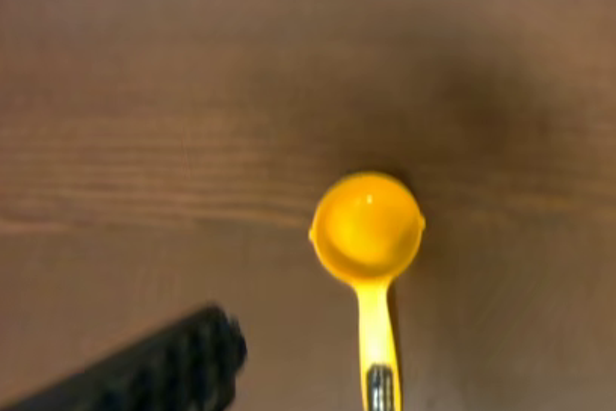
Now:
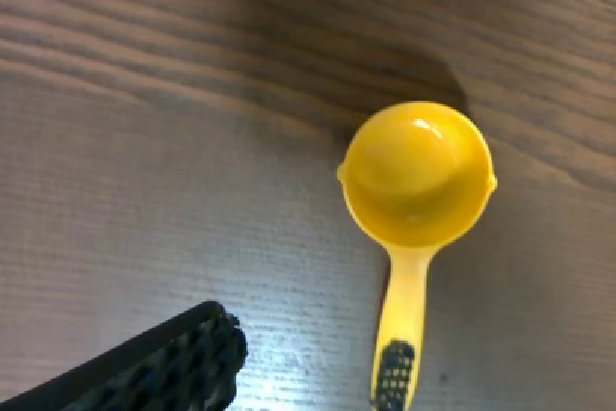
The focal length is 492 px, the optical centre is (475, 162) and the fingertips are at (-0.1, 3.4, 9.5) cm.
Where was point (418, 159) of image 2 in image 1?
[365, 216]
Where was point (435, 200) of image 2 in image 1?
[384, 242]
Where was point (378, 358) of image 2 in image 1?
[363, 383]
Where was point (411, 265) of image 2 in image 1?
[373, 296]
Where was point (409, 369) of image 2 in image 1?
[392, 389]
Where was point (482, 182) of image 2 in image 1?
[414, 222]
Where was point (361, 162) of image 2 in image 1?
[324, 226]
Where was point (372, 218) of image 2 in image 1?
[338, 264]
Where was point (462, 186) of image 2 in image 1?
[405, 231]
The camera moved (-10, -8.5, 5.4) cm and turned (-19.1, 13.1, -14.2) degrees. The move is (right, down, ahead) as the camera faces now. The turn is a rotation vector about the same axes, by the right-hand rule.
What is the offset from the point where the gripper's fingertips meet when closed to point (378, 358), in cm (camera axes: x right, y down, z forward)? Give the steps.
In image 1: (363, 383)
Lens distortion: small
Corrected for the turn = (363, 383) rotated by (19.1, -13.1, 14.2) degrees = (218, 170)
Parallax in y = 170 - 358 = -188 px
Pixels from centre = 170 - 162 = 8 px
Depth = (focal length * move down - pixels from centre * move ahead) / parallax = (492 * (-8.5) - 8 * 5.4) / (-188) = (-4182 - 43.2) / (-188) = -4225.2 / (-188) = 22.5 cm
Right of the camera = (x - centre x) * depth / focal length = (378 - 475) * 22.5 / 492 = -4.4 cm
Down from the camera = (y - centre y) * depth / focal length = (358 - 162) * 22.5 / 492 = 9.0 cm
Offset = (right, down, depth) - fingertips = (-4.4, 9.0, 22.5) - (-0.1, 3.4, 9.5) = (-4.3, 5.6, 13.0) cm
Between the fingers? no
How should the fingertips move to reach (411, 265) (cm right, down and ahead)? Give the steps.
In image 1: (373, 296)
Lens distortion: small
Corrected for the turn = (373, 296) rotated by (19.1, -13.1, 14.2) degrees = (241, 89)
Parallax in y = 89 - 265 = -176 px
Pixels from centre = 89 - 162 = -73 px
Depth = (focal length * move down - pixels from centre * move ahead) / parallax = (492 * (-8.5) - (-73) * 5.4) / (-176) = (-4182 - (-394.2)) / (-176) = -3787.8 / (-176) = 21.5 cm
Right of the camera = (x - centre x) * depth / focal length = (411 - 475) * 21.5 / 492 = -2.8 cm
Down from the camera = (y - centre y) * depth / focal length = (265 - 162) * 21.5 / 492 = 4.5 cm
Offset = (right, down, depth) - fingertips = (-2.8, 4.5, 21.5) - (-0.1, 3.4, 9.5) = (-2.7, 1.1, 12.0) cm
Between the fingers? no
